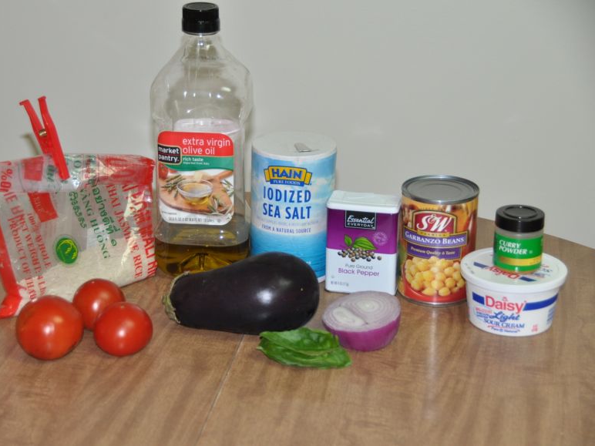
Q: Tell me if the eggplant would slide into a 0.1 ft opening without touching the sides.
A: no
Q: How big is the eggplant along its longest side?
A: 0.5 ft
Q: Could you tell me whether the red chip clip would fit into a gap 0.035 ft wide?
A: no
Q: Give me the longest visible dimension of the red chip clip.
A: 0.3 ft
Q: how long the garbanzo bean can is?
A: 0.4 ft
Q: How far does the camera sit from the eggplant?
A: 4.0 ft
